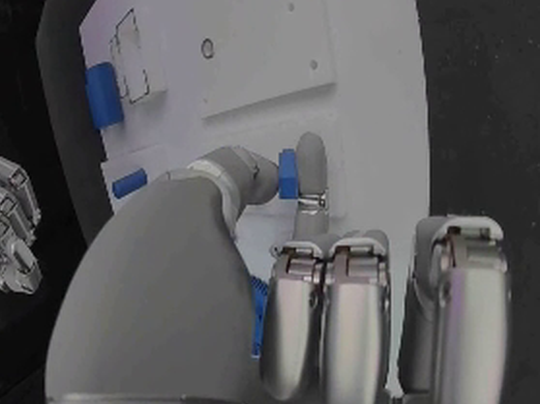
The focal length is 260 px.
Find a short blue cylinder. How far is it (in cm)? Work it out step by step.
Pixel: (103, 101)
Endpoints: (97, 63), (108, 124)
Span in pixels = sqrt((108 - 97)**2 + (124 - 63)**2) = 62 px
Actual span ~ 5.7 cm
Distance = focal length * actual span / span in pixels = 260 * 5.7 / 62 = 23.9 cm
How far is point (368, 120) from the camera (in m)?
0.13
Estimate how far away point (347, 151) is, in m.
0.15
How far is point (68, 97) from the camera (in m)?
0.38
